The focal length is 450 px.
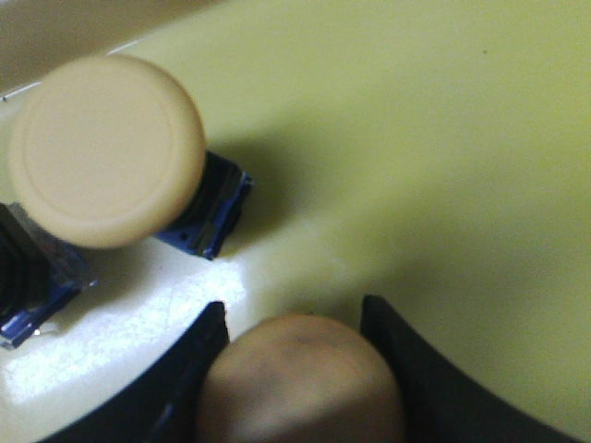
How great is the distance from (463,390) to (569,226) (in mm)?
110

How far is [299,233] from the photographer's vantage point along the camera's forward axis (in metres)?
0.16

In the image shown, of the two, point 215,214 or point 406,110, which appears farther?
point 406,110

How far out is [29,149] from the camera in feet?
0.29

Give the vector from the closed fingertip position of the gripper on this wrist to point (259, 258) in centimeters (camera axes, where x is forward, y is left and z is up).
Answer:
(4.3, 1.5, 1.5)

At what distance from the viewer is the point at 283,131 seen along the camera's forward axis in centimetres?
16.6

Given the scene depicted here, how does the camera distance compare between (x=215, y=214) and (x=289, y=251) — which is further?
(x=289, y=251)

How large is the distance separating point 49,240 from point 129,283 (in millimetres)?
29

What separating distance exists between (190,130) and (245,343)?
0.140ft

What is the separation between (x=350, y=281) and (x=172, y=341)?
6.4 cm

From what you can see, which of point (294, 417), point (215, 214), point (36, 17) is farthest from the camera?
point (36, 17)

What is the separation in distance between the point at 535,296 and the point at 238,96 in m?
0.12

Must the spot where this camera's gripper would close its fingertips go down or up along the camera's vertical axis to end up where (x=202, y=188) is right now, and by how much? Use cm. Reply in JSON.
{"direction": "up", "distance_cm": 3.8}

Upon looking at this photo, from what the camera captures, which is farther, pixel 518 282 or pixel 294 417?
pixel 518 282

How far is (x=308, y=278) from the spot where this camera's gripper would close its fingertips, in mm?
42

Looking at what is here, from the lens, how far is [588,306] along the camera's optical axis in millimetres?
153

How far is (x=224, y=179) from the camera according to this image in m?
0.13

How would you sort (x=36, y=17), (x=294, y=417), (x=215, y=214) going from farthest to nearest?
(x=36, y=17)
(x=215, y=214)
(x=294, y=417)

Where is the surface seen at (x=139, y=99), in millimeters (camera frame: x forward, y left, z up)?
(88, 29, 21)

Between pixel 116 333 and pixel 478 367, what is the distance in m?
0.12

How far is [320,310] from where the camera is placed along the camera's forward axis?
156mm

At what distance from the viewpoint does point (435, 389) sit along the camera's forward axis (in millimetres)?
73

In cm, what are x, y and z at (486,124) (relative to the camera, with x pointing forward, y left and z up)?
(16.4, -6.9, 3.1)

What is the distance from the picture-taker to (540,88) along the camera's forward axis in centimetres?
16.5

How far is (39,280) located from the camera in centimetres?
13.2

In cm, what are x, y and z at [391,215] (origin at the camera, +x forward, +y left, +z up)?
(16.0, -3.5, -0.2)

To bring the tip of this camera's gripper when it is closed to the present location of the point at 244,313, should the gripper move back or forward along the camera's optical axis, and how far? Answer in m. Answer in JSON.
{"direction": "forward", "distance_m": 0.040}
